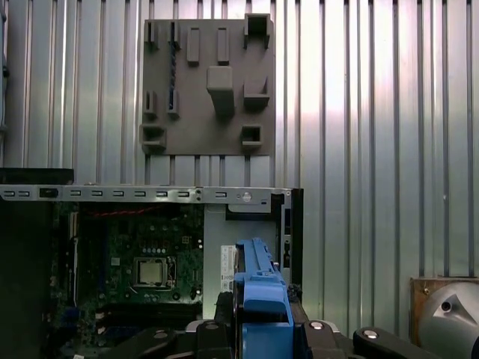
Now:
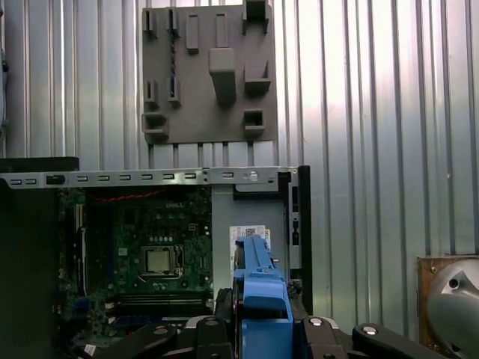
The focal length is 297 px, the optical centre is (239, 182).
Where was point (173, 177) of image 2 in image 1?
[166, 195]
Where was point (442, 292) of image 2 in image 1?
[434, 314]
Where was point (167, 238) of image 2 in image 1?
[160, 250]
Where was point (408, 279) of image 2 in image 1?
[400, 299]
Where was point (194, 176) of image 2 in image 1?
[187, 194]
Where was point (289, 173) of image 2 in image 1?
[282, 195]
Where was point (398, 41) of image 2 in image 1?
[399, 61]
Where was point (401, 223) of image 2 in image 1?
[395, 243]
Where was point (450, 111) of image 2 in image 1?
[448, 132]
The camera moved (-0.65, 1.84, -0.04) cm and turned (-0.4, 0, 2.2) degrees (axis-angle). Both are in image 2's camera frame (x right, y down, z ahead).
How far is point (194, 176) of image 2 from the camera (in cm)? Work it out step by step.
Match in image 1: (187, 194)
Lens distortion: small
Corrected for the turn = (187, 194) rotated by (0.4, 0, -2.2) degrees = (187, 194)
Shift in y = 194 - 176 = 18 px
Pixels from centre = 194 - 182 = 12 px
Depth = (focal length * move down - pixels from centre * move ahead) / shift = (297 * 1.84 - 12 * (-0.04)) / 18 = (546.48 - (-0.48)) / 18 = 546.96 / 18 = 30.4 cm
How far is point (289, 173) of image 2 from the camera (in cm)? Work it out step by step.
Match in image 1: (282, 195)
Lens distortion: small
Corrected for the turn = (282, 195) rotated by (0.4, 0, -2.2) degrees = (282, 191)
Shift in y = 191 - 173 = 18 px
Pixels from centre = 191 - 182 = 9 px
Depth = (focal length * move down - pixels from centre * move ahead) / shift = (297 * 1.84 - 9 * (-0.04)) / 18 = (546.48 - (-0.36)) / 18 = 546.84 / 18 = 30.4 cm
